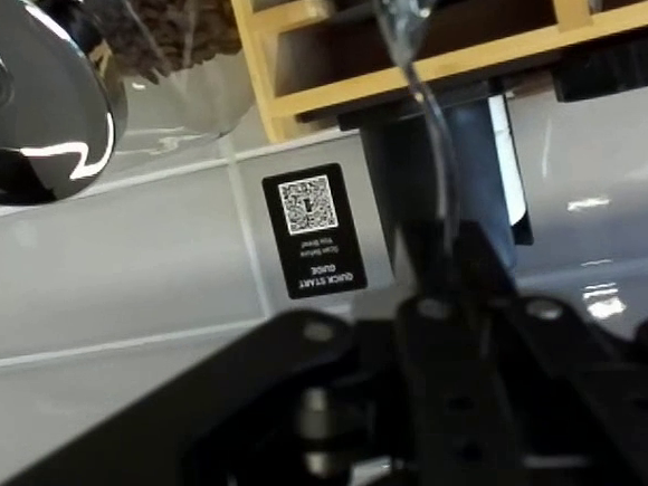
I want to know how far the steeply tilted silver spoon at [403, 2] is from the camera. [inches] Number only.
5.9
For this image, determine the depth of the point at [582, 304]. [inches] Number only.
17.9
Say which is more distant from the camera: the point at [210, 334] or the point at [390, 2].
point at [210, 334]
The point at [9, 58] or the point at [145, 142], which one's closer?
point at [9, 58]
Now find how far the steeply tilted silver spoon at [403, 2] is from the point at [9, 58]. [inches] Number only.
7.3
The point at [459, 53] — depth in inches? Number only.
12.2
